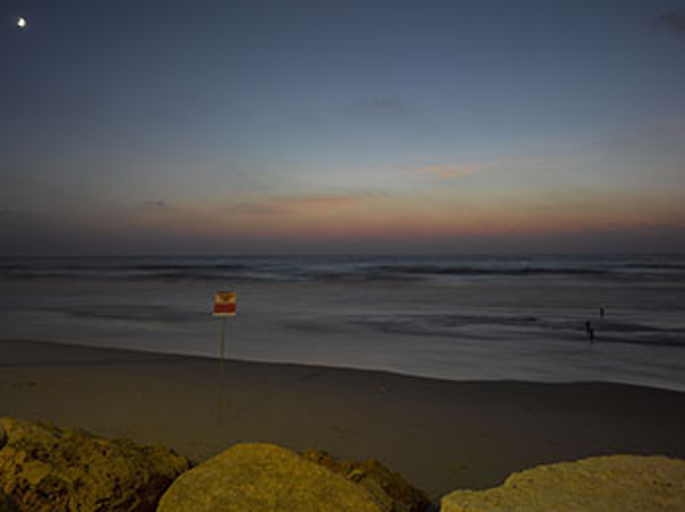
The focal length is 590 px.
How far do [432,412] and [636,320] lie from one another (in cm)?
1902

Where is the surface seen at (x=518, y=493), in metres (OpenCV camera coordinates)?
(0.99, 1.34, 3.37)

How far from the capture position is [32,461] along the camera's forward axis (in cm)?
379

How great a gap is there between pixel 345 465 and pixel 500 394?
6157 mm

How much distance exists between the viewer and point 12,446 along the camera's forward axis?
391cm

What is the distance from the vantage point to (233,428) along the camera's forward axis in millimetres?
8405

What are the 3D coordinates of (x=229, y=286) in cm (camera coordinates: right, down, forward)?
(-948, 262, 4893)

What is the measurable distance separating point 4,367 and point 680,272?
70.6 m

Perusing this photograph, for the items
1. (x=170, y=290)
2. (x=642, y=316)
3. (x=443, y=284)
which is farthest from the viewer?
(x=443, y=284)

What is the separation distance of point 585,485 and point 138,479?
278 cm

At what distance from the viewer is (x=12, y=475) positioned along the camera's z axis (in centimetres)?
372

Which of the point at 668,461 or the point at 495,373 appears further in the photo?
the point at 495,373

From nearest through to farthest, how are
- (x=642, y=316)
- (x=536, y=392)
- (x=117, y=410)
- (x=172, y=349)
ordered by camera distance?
1. (x=117, y=410)
2. (x=536, y=392)
3. (x=172, y=349)
4. (x=642, y=316)

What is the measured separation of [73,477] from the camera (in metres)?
3.72

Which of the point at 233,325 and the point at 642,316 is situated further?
the point at 642,316

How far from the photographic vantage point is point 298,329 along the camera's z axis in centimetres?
2147

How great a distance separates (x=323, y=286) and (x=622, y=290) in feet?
74.4

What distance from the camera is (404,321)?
24329 millimetres

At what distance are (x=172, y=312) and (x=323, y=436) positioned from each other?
2025cm

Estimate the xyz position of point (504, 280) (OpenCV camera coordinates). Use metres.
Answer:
(15.73, 2.49, 58.12)

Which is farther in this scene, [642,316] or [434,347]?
[642,316]

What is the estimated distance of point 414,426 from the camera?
28.0ft

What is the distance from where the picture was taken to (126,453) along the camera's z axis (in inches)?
157
